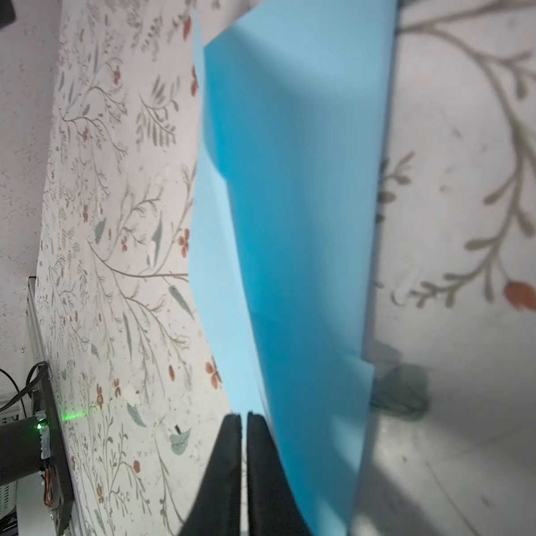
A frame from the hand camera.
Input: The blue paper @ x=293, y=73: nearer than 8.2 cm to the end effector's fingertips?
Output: no
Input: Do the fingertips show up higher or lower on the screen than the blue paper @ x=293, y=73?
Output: lower
